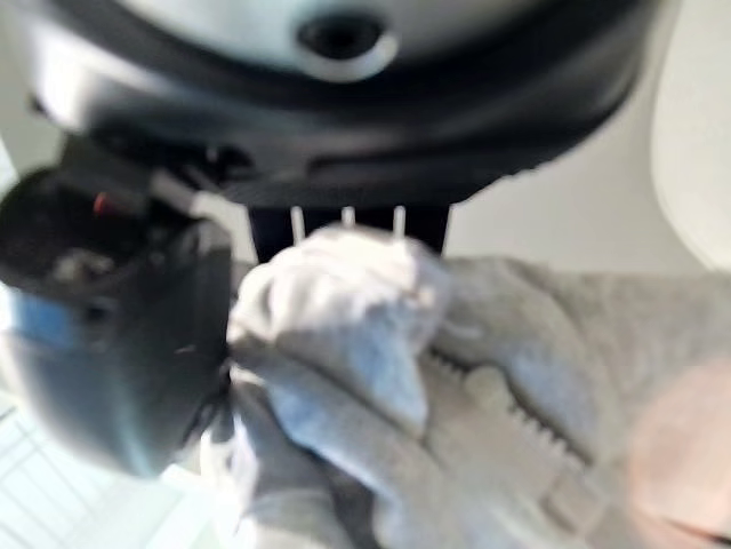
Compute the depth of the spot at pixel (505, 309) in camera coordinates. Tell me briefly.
Estimated at 3.3 inches.
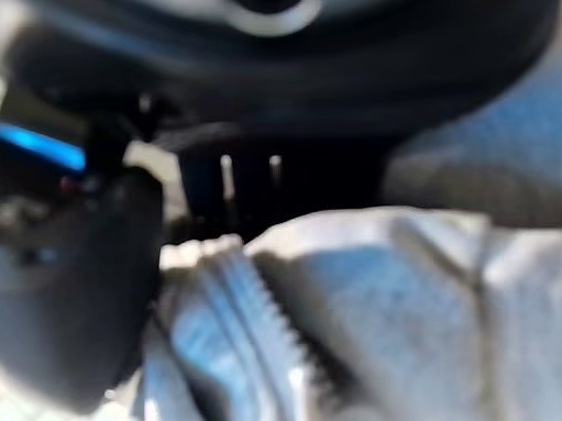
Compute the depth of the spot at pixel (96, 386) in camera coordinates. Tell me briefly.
Estimated at 3.0 inches.
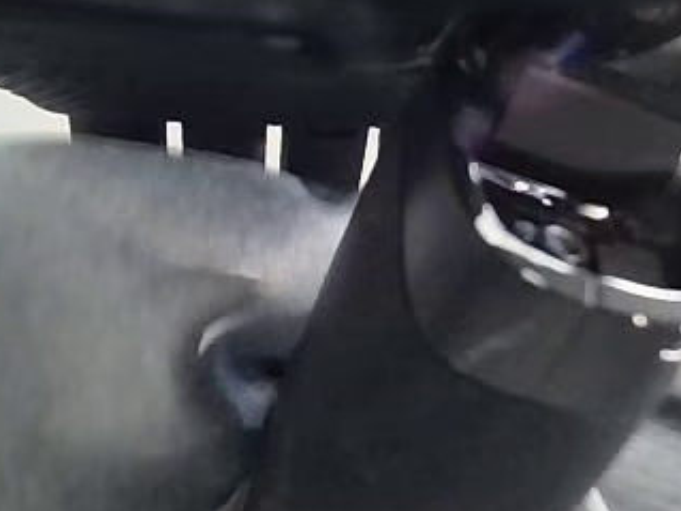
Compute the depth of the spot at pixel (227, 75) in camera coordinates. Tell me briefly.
Estimated at 2.8 inches.
